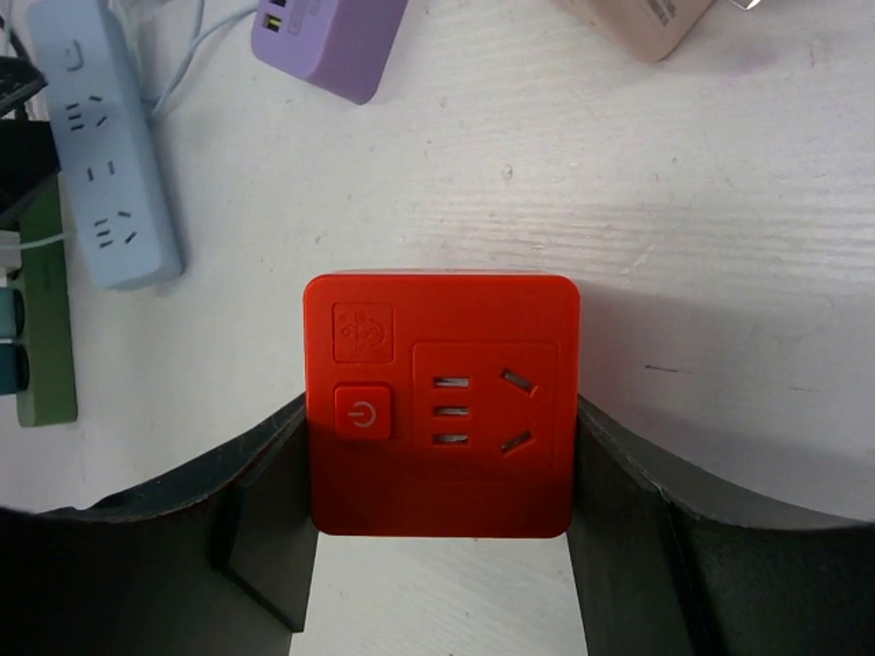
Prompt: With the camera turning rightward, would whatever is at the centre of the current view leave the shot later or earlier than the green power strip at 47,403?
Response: later

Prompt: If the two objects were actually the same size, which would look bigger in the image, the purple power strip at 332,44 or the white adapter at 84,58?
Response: the purple power strip

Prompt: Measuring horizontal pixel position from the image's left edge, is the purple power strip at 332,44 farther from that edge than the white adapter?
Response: yes

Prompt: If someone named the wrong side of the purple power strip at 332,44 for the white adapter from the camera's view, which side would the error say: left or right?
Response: right

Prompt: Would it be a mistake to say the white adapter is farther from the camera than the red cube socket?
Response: no

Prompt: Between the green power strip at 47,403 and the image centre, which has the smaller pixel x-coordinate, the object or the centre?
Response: the object

